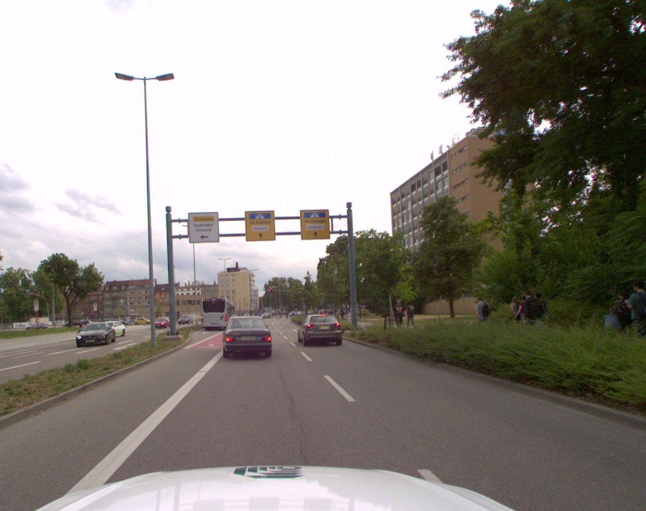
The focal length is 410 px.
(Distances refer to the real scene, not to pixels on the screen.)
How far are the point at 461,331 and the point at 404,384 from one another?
322 centimetres

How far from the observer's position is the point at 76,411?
225 inches

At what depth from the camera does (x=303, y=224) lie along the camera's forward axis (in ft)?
81.3

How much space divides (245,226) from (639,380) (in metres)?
20.3

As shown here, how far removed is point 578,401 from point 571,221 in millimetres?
26923

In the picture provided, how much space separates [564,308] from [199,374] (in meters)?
13.4

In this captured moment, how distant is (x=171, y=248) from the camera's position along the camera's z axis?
22.9 m

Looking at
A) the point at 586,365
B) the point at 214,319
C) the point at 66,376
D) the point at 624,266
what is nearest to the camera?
the point at 586,365

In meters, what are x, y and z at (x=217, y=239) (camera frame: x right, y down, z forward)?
(-6.25, -0.92, 23.51)

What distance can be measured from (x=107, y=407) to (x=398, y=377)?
6097mm

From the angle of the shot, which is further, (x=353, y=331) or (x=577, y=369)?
(x=353, y=331)

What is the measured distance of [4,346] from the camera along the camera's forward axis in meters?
27.1

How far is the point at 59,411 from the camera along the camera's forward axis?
18.6 feet

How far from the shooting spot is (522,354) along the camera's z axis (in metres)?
7.76

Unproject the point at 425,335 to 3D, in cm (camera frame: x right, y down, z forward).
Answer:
(286, 230, 1218)

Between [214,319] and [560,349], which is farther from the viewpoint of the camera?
[214,319]

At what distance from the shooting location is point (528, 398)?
6.92 meters

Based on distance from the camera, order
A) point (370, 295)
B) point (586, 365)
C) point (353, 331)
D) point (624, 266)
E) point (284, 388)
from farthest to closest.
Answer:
point (370, 295)
point (353, 331)
point (624, 266)
point (284, 388)
point (586, 365)

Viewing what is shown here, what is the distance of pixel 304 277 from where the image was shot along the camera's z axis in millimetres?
45690

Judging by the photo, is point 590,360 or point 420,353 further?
point 420,353

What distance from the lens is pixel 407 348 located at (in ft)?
42.3

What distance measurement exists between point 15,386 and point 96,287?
5637 centimetres

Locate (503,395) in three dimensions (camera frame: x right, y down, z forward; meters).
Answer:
(2.99, 2.36, 7.23)
